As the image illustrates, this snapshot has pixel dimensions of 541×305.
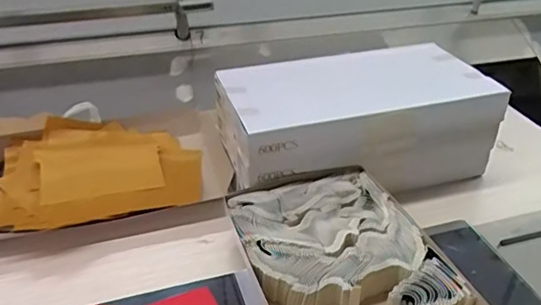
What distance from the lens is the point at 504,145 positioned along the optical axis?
2.297 ft

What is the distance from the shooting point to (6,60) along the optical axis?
3.278 feet

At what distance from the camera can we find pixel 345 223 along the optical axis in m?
0.491

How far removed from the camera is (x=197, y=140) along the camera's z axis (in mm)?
727

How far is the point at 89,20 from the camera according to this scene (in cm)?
103.2

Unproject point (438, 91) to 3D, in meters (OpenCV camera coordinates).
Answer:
(0.203, -0.074, 0.614)

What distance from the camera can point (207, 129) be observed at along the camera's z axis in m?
0.734

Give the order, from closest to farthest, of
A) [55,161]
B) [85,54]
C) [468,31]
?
[55,161] < [85,54] < [468,31]

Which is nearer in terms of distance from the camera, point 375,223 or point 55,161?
point 375,223

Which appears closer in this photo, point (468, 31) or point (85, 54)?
point (85, 54)

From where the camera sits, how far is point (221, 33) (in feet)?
3.899

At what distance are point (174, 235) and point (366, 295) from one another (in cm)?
22.4

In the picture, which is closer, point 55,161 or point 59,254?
point 59,254

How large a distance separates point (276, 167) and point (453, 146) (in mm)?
212

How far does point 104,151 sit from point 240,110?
19.7 cm

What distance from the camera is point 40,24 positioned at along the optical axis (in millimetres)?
1023

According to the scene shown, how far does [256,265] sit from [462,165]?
0.308m

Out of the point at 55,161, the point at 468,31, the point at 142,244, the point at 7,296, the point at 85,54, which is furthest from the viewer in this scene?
the point at 468,31

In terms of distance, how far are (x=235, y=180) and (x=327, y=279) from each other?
207mm

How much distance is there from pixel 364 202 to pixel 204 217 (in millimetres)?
183

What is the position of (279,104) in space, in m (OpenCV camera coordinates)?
(0.010, -0.053, 0.569)

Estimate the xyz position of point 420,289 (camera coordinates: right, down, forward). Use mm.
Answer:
(124, 113, 420)

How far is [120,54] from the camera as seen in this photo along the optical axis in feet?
3.534
